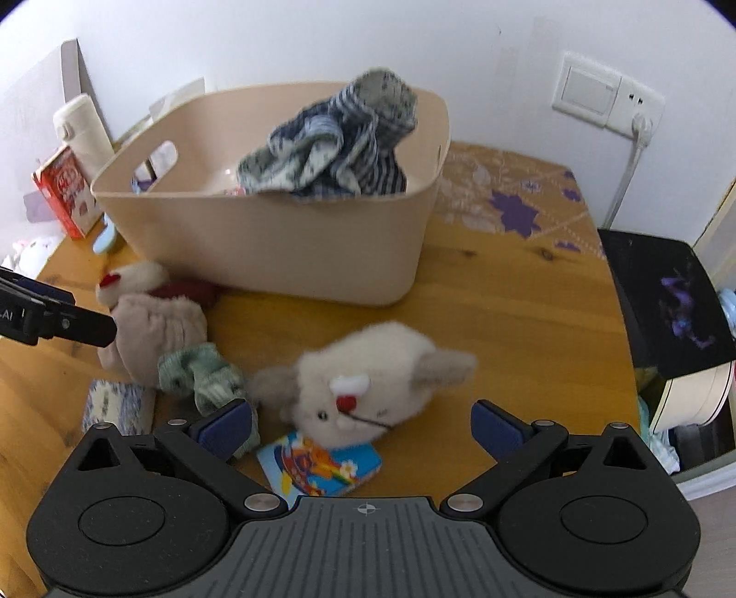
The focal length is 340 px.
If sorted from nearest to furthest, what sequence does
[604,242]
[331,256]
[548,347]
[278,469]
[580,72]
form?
1. [278,469]
2. [331,256]
3. [548,347]
4. [580,72]
5. [604,242]

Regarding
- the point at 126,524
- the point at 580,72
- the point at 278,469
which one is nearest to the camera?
the point at 126,524

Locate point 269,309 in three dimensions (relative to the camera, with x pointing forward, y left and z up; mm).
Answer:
(274, 82, 11)

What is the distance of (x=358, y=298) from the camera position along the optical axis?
10.11 inches

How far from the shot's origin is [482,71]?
33.4 centimetres

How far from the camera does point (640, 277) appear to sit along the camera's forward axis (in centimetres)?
37.0

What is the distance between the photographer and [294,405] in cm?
18.6

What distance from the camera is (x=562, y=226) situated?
0.33 metres

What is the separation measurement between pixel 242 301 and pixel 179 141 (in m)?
0.22

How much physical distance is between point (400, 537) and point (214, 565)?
0.03 meters

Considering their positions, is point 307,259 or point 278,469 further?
point 307,259

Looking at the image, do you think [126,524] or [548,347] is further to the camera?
[548,347]

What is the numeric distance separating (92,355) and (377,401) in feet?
0.92

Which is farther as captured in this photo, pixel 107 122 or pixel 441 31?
pixel 107 122

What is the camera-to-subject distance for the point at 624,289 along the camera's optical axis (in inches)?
14.21

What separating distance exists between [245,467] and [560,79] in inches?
21.16

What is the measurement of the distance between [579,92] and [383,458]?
485 mm

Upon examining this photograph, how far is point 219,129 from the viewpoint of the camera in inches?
12.97

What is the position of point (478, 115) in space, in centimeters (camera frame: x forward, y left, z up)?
(38.9, -14.9, 28.3)

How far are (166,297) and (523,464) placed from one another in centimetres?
27.9

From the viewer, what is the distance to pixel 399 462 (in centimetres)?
20.8

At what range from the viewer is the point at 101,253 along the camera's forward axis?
0.30 m

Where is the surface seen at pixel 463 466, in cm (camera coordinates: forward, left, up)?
(20.6, -6.2, -9.5)
